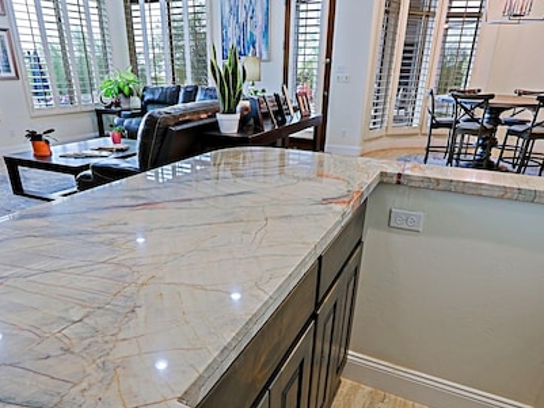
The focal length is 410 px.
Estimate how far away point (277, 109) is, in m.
3.934
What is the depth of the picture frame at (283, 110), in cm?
415.0
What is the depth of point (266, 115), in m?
3.735
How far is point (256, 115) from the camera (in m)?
3.654
